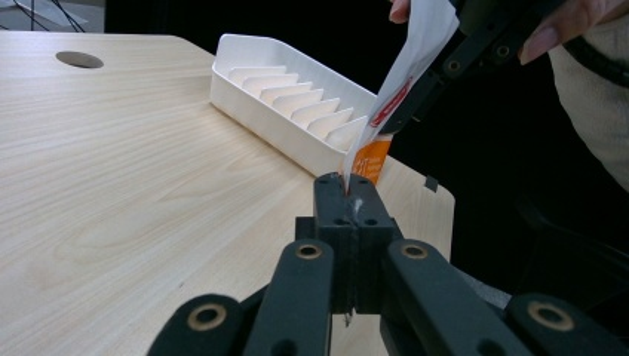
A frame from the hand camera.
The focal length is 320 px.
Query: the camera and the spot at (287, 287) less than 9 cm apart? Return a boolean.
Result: True
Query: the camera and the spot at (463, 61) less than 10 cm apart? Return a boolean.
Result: False
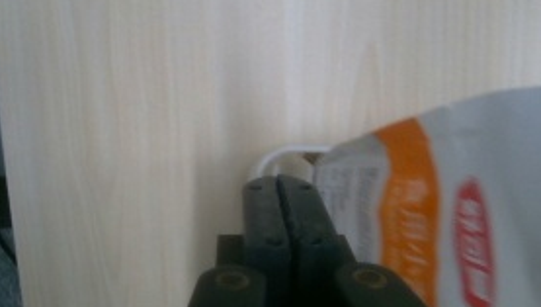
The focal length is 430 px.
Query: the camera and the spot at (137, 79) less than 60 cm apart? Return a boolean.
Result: True
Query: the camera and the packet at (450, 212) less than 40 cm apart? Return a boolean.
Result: True
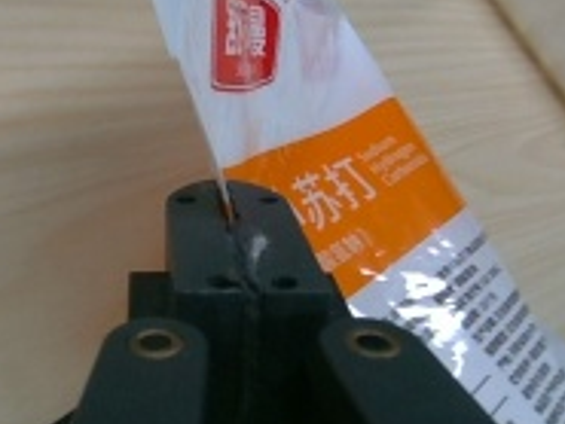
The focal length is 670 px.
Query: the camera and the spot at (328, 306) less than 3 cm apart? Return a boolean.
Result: False
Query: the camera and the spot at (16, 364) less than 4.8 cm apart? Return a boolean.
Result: False
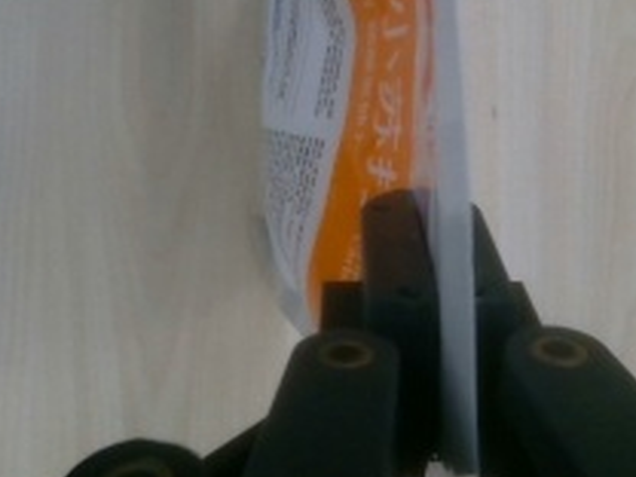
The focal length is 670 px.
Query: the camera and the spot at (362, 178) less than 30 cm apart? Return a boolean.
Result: True
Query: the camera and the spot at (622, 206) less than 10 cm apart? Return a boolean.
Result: False
